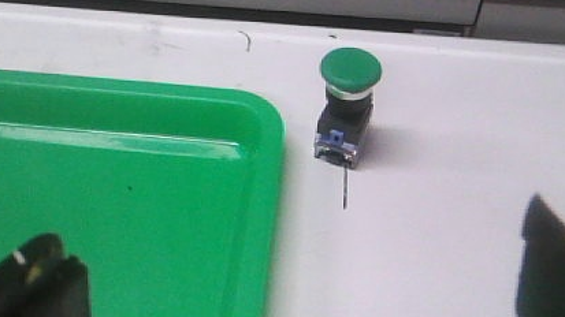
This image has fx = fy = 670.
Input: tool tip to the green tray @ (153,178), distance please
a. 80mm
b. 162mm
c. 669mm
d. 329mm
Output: d
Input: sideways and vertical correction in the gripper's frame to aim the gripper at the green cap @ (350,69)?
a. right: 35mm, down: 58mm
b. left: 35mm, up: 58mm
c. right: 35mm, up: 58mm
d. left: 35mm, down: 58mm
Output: a
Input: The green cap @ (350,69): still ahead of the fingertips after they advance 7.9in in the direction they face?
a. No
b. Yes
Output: b
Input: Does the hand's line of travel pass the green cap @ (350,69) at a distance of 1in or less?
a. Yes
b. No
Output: b
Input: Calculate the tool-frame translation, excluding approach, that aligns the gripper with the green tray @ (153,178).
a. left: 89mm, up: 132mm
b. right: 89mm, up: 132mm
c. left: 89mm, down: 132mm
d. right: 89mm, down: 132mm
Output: c
